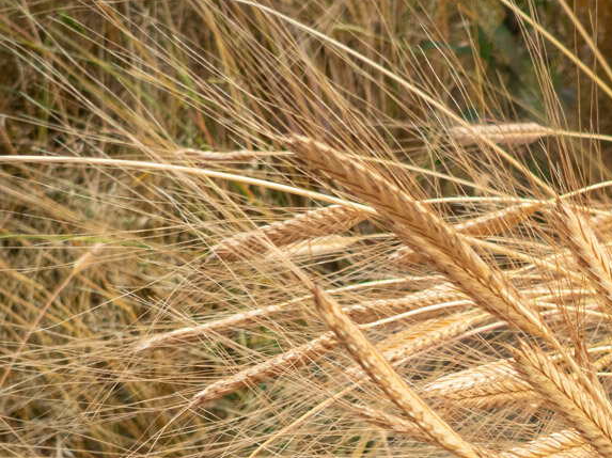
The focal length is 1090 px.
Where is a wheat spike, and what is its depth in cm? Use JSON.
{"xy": [428, 236], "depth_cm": 30.0}
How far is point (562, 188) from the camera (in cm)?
36.0
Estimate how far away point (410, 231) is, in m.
0.300
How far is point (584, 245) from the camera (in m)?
0.324
